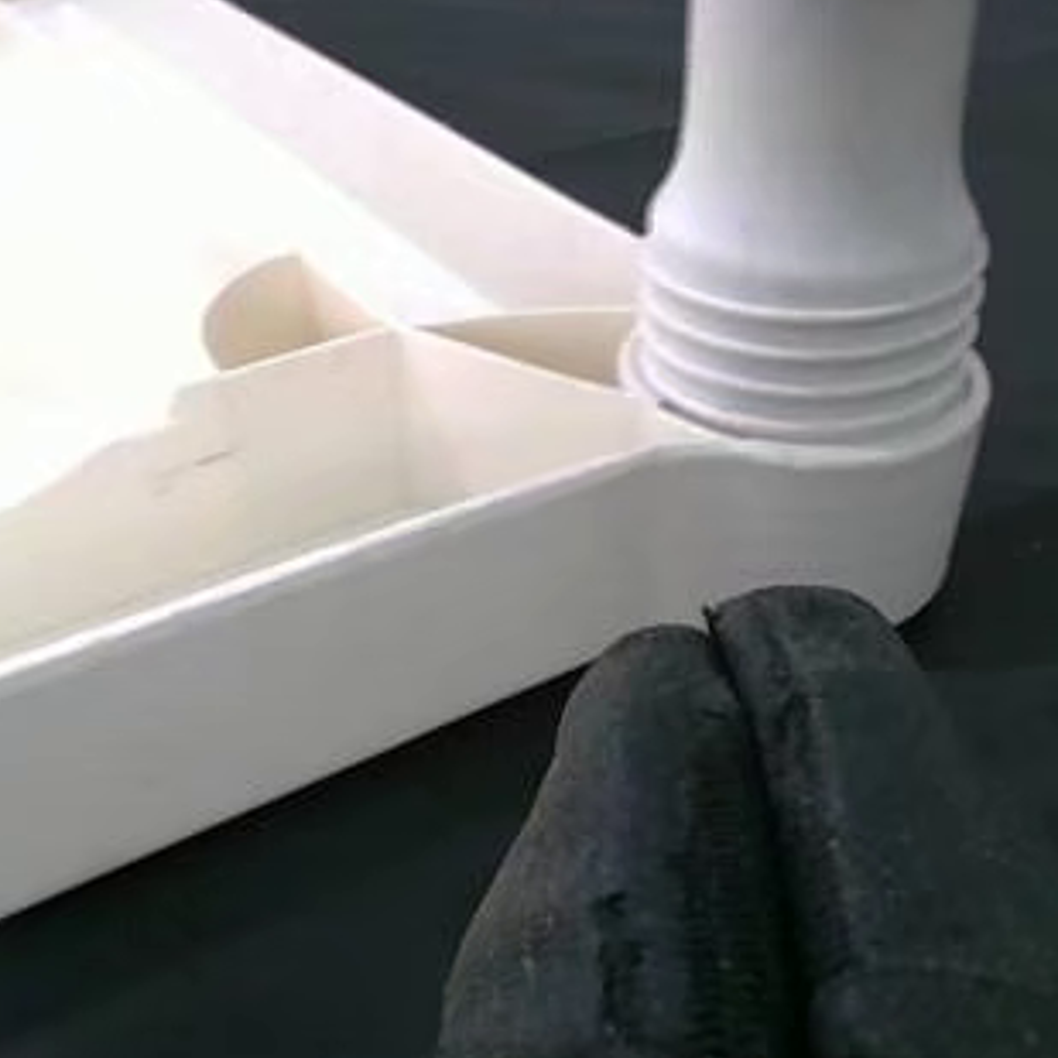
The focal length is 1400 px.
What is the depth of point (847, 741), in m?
0.07
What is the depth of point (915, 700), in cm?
8.0
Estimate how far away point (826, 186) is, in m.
0.17
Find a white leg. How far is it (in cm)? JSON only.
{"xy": [816, 251], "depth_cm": 17.6}
